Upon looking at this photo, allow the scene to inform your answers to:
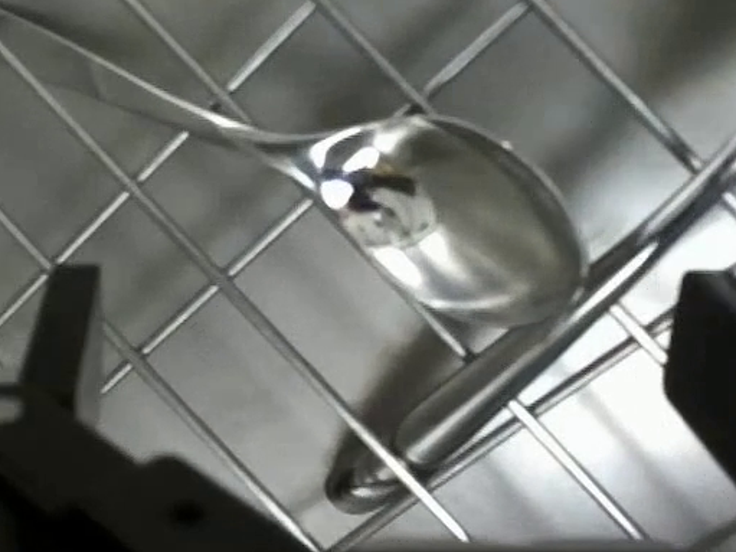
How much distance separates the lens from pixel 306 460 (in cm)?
24.6

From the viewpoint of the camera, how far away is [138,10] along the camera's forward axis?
20.6cm

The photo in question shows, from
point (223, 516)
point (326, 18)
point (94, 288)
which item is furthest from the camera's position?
point (326, 18)

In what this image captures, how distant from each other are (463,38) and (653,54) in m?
0.034

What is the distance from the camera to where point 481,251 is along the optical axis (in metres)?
0.194

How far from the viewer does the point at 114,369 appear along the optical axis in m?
0.246

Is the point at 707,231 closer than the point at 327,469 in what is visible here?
Yes

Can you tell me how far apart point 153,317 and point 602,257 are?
98 millimetres

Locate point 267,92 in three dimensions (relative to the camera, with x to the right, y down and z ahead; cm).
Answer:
(-2.1, -3.8, 21.9)

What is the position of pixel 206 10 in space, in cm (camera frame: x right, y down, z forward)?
(-3.3, -5.5, 21.5)

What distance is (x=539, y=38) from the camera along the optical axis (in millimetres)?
207

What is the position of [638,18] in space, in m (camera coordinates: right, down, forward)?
(0.049, -0.047, 0.201)

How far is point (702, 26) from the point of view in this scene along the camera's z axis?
200 millimetres

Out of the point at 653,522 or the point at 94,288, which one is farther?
the point at 653,522

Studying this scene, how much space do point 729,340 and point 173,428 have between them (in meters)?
0.135

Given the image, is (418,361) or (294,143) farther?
(418,361)

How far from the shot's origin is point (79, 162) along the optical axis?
0.757 ft

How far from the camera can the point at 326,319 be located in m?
0.233

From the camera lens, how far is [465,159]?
0.616 feet

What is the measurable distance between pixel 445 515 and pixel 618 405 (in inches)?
1.69

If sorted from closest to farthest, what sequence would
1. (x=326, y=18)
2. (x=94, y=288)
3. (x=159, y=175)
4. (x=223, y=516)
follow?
(x=223, y=516)
(x=94, y=288)
(x=326, y=18)
(x=159, y=175)

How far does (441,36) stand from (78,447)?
5.14 inches
